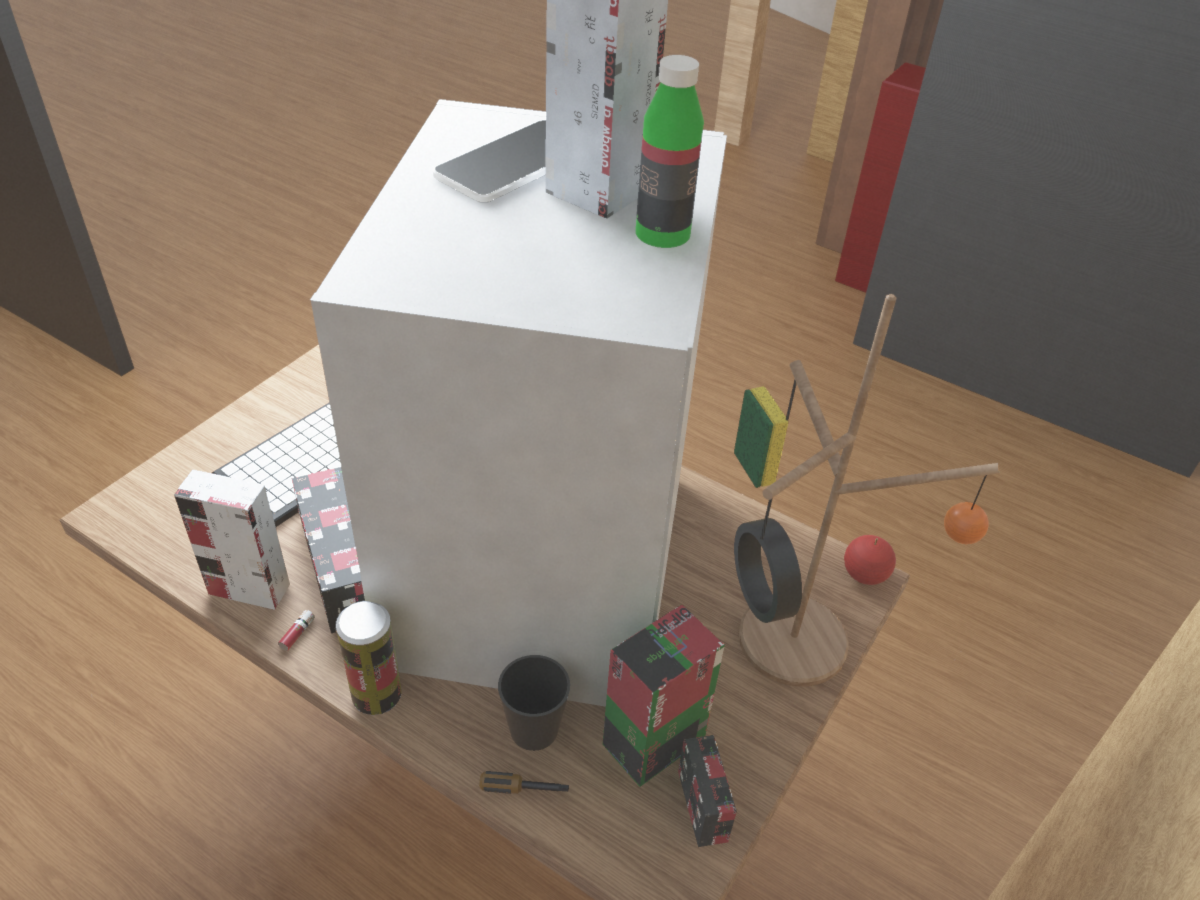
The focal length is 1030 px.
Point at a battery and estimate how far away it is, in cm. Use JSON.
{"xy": [296, 630], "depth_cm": 115.3}
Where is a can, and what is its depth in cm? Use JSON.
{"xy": [369, 657], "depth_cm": 102.0}
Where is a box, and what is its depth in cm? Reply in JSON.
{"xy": [660, 692], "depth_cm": 94.0}
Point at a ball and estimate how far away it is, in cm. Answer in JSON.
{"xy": [966, 523], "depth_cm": 99.0}
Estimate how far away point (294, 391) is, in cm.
147.1
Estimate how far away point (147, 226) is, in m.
2.953
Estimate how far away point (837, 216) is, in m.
2.943
